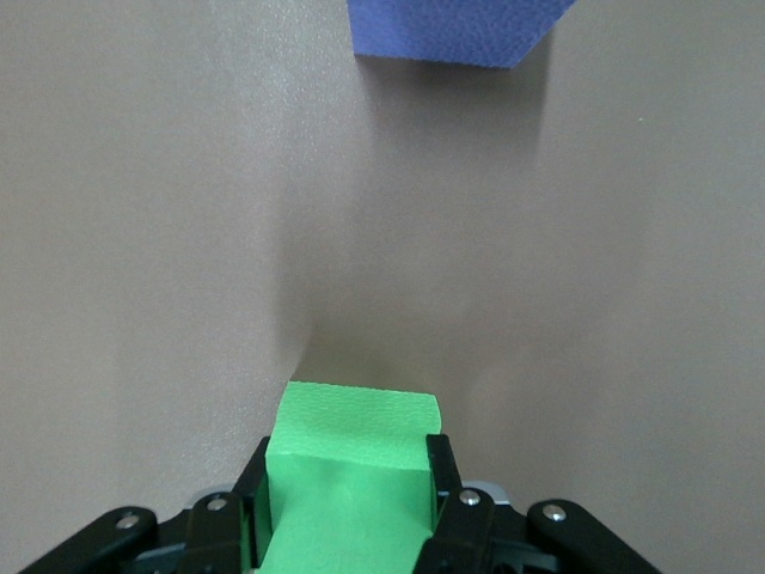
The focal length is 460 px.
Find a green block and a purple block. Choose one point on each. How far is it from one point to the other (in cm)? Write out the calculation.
Green block: pixel (347, 455), depth ≈ 12.9 cm
Purple block: pixel (479, 32), depth ≈ 14.1 cm
Offset in the image plane ≈ 13.1 cm
Depth offset = 14.1 - 12.9 = 1.2 cm
Total distance = √(offset in the image plane² + depth offset²) = √(13.1² + 1.2²) = 13.2 cm
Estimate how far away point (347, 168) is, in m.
0.17
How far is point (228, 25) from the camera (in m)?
0.17
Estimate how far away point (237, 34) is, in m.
0.17
